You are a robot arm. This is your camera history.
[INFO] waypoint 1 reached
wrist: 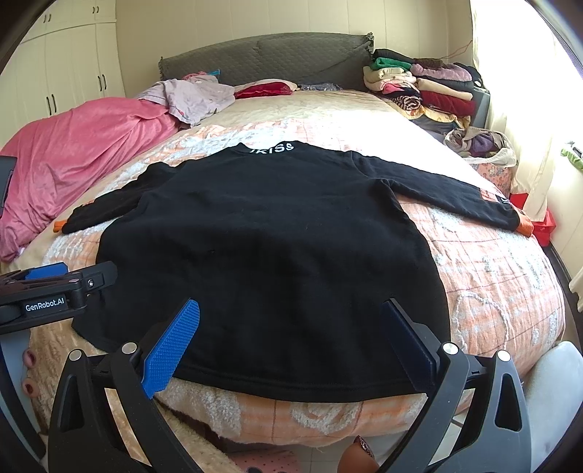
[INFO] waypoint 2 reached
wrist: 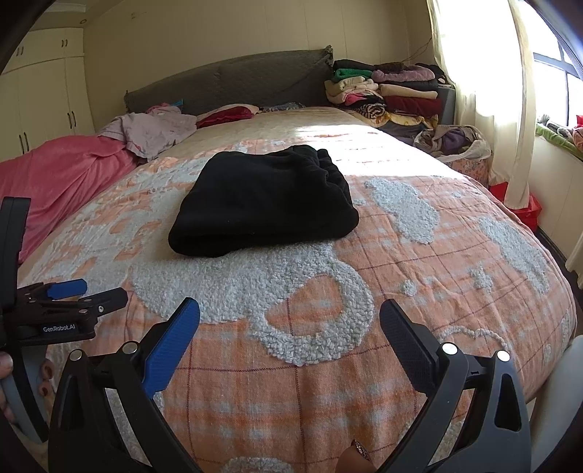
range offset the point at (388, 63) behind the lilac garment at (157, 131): 38.5 centimetres
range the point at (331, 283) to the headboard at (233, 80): 216.5 centimetres
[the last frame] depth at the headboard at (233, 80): 164.0 centimetres
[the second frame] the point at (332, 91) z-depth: 157.5 centimetres
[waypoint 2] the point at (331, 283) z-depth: 18.4 centimetres
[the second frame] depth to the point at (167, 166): 60.4 centimetres
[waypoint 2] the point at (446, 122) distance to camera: 125.3 centimetres
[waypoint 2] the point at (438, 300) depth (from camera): 15.1 centimetres
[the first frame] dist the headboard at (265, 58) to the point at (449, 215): 213.5 centimetres
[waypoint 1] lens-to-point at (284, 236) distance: 22.9 centimetres
